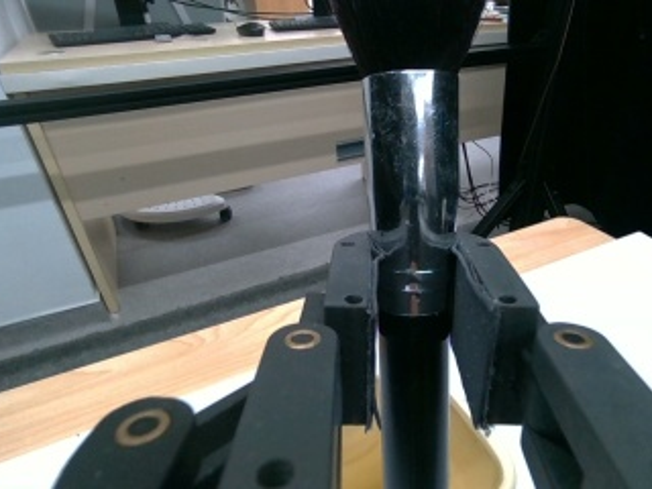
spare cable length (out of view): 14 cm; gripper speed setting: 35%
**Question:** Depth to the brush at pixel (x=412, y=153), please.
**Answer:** 9.1 centimeters

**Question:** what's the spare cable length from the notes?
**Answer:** 14 cm

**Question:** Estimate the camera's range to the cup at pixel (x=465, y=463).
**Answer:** 19.5 centimeters

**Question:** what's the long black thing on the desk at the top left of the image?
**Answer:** a computer keyboard

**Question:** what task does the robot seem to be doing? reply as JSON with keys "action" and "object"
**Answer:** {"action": "grasping", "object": "makeup brush"}

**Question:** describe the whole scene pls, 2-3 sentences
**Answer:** A black two-jaw gripper is around an upright brush with dark bristles, a shiny silver ferrule and a black handle. Below it is a pale yellow container on a wood-look table with white areas. Behind that is an office area with desks and a grey floor.

